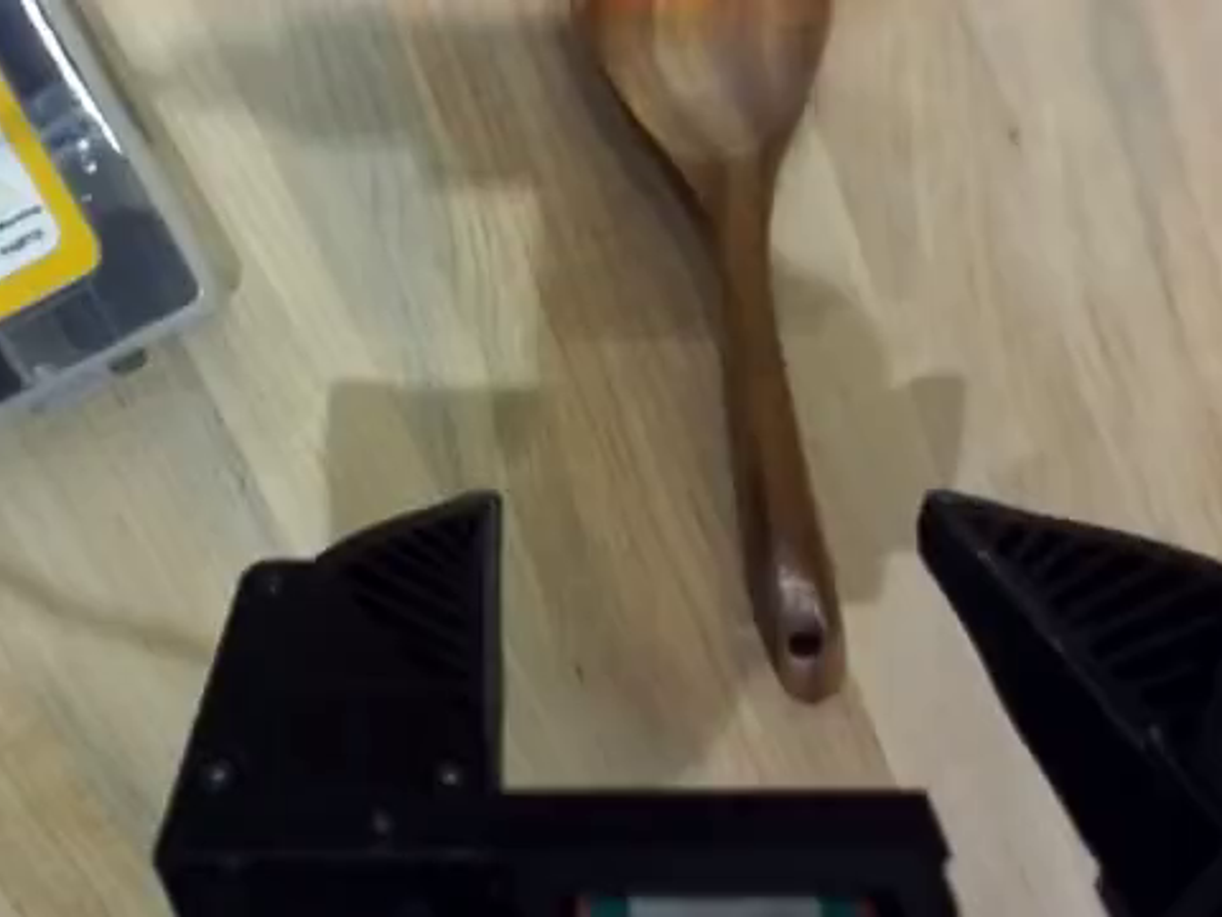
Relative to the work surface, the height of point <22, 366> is 3.9 centimeters.
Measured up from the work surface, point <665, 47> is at 1.9 centimeters.
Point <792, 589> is 1.7 centimeters above the work surface.
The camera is 26.3 centimeters above the work surface.
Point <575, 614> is 0.0 centimeters above the work surface.
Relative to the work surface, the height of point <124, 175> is 3.8 centimeters.
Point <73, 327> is 3.9 centimeters above the work surface.
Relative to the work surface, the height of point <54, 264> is 4.0 centimeters.
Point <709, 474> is 0.0 centimeters above the work surface.
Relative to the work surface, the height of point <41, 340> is 3.9 centimeters.
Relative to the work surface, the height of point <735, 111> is 1.6 centimeters.
